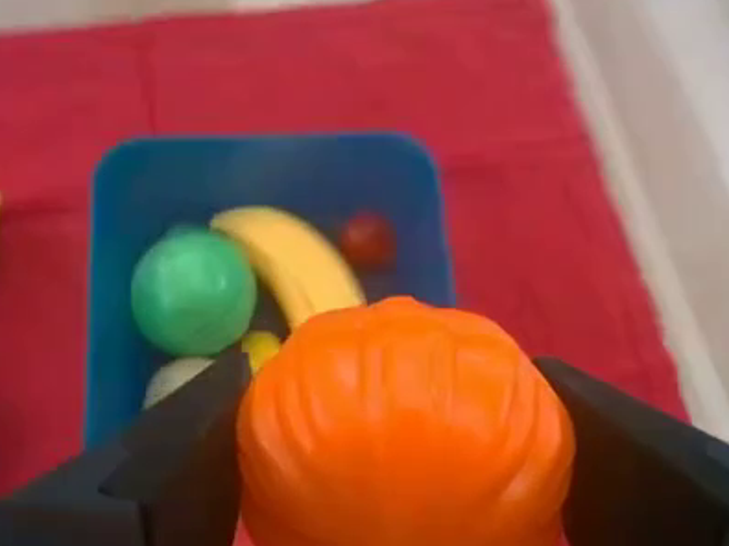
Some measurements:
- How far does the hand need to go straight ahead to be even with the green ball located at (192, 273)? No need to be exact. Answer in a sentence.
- Measured along the approach axis, the fingertips are short of the green ball located at (192, 273) by 11cm.
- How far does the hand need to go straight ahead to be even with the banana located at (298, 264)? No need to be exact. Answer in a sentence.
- Measured along the approach axis, the fingertips are short of the banana located at (298, 264) by 13cm.
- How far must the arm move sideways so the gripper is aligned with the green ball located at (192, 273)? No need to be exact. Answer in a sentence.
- Lining my fingers up with the green ball located at (192, 273) takes a sideways move of 6cm to the left.
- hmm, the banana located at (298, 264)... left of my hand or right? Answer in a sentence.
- The banana located at (298, 264) is positioned to the gripper's left.
